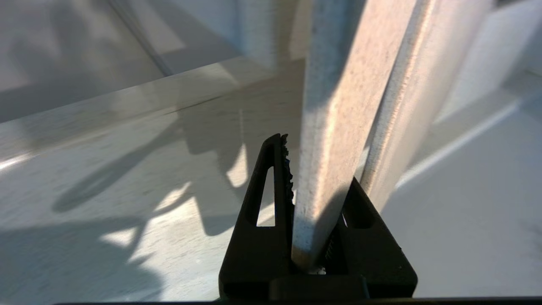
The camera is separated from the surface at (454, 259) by 28 centimetres.
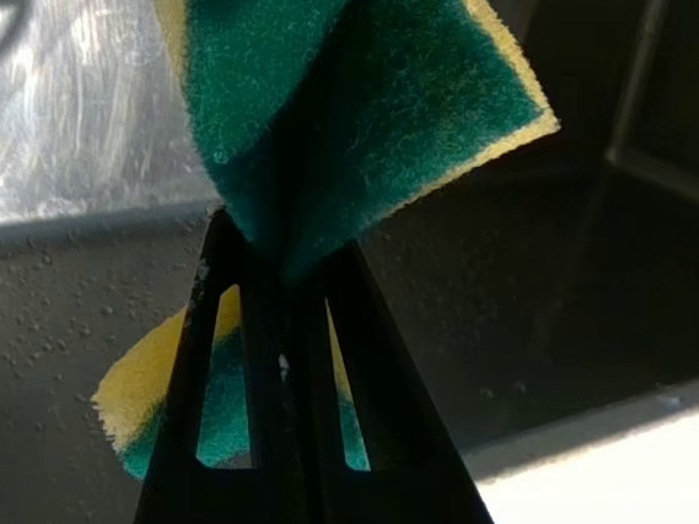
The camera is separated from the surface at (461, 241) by 44 centimetres.
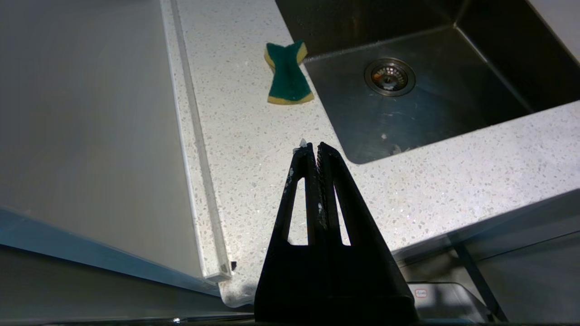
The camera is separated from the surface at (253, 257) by 29 centimetres.
